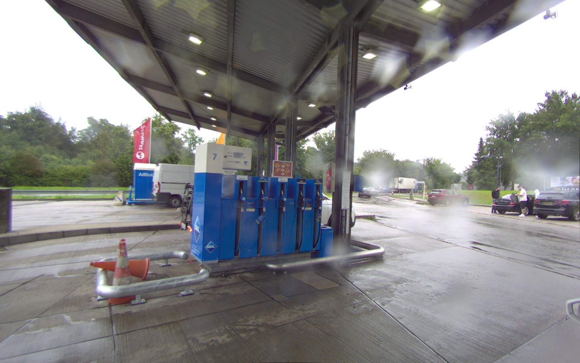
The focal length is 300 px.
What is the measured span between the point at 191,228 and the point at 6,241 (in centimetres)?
526

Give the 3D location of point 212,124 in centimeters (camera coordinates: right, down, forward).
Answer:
(-660, -466, 2453)

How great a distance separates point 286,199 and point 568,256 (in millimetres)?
6693

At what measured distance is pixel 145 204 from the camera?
61.0 feet

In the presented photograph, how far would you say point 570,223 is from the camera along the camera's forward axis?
1389cm

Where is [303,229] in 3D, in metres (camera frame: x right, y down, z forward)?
(0.21, 0.83, 5.62)

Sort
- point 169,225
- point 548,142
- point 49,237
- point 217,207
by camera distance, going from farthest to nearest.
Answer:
point 548,142 > point 169,225 > point 49,237 > point 217,207

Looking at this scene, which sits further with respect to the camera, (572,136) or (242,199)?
(572,136)

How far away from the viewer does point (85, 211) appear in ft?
42.9

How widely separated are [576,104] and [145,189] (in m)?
52.5

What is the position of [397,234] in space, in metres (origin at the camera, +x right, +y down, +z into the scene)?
(3.06, 1.43, 8.67)

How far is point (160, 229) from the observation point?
869cm

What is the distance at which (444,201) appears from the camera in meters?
29.9

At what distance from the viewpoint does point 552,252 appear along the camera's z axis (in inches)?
270

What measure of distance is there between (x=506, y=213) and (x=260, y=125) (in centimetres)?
1714

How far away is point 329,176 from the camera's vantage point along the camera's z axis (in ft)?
20.7

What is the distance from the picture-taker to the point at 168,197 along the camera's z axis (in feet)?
55.9

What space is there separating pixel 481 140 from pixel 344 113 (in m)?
54.7

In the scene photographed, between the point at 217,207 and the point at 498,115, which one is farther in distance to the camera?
the point at 498,115

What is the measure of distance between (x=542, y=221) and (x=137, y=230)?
56.9ft

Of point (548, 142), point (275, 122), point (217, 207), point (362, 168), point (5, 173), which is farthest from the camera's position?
point (362, 168)

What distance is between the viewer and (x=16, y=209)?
13.3 metres

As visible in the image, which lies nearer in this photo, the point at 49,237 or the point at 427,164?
the point at 49,237
